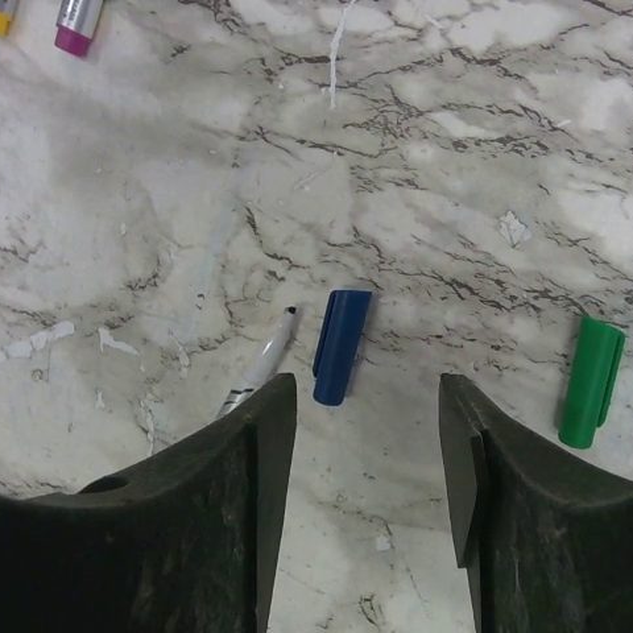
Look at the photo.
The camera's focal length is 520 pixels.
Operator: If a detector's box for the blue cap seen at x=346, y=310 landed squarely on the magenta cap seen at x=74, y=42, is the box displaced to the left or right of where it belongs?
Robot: Left.
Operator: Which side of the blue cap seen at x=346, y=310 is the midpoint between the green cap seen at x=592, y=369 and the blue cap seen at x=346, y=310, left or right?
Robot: Right.
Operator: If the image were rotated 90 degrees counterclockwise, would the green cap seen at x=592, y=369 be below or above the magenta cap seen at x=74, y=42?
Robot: Above.
